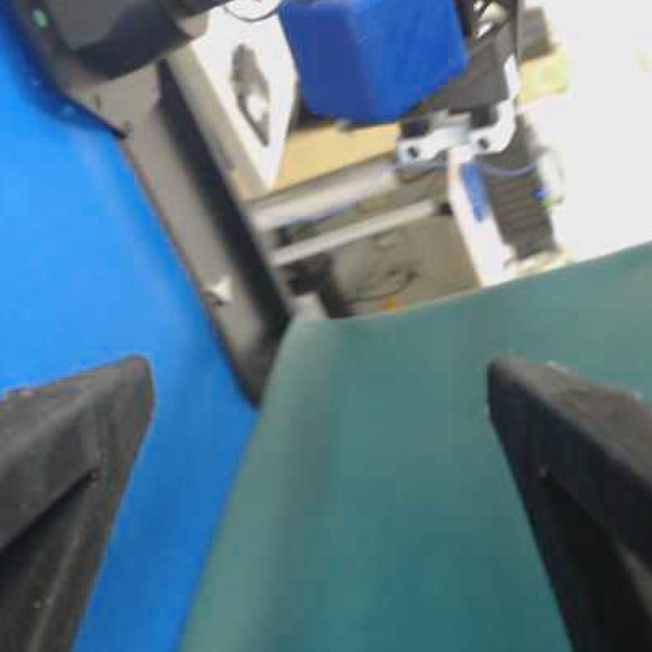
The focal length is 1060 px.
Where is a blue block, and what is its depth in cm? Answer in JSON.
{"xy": [378, 46], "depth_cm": 32.2}
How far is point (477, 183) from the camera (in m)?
2.509
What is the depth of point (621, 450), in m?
0.107
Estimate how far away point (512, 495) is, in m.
0.737
